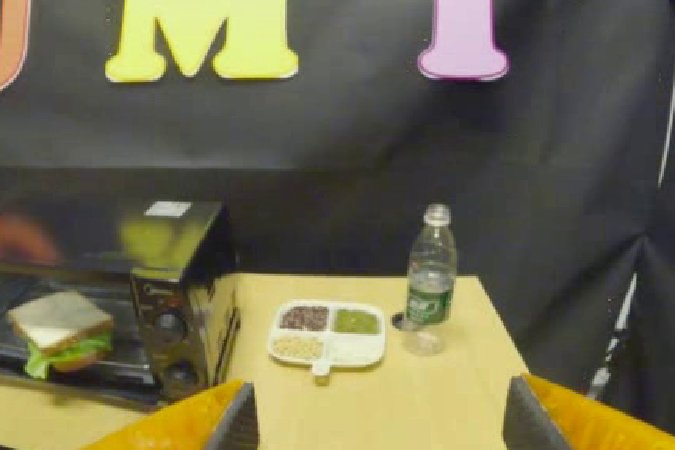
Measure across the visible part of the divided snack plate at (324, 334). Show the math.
Actual span ≈ 15.8 cm
Opposite edges: (268, 341), (386, 341)
Span in pixels = 386 − 268 = 118 px
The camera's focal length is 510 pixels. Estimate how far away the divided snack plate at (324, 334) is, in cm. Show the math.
Distance = focal length × actual span ÷ span in pixels = 510 × 15.8 ÷ 118 = 68.3 cm
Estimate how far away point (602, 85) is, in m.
0.811
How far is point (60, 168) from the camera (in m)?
0.795
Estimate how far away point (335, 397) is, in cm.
54.5
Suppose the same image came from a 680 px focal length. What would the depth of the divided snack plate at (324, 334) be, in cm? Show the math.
Distance = focal length × actual span ÷ span in pixels = 680 × 15.8 ÷ 118 = 91.1 cm
